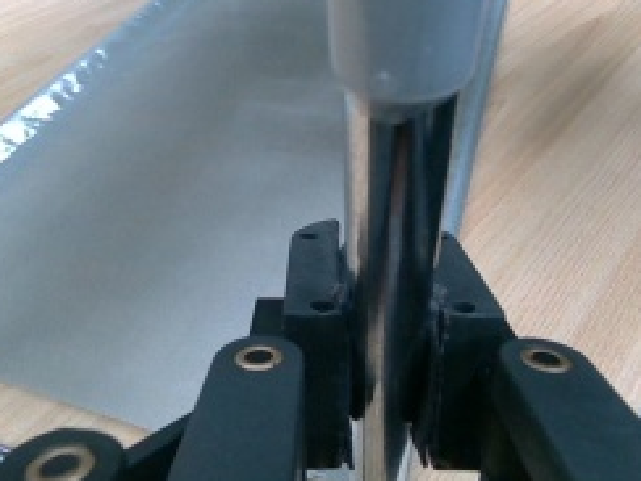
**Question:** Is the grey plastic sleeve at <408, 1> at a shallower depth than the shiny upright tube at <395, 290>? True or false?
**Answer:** True.

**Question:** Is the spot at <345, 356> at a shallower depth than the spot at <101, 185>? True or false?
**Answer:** True.

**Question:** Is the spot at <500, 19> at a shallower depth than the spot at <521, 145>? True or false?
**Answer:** False.

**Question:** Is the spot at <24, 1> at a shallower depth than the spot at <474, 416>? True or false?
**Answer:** False.

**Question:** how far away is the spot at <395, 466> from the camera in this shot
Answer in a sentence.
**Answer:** The depth of the spot at <395, 466> is 8.9 cm.

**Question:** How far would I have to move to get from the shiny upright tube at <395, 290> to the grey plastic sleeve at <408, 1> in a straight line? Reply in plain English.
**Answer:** Straight-line distance, the shiny upright tube at <395, 290> to the grey plastic sleeve at <408, 1>: 3.5 cm.

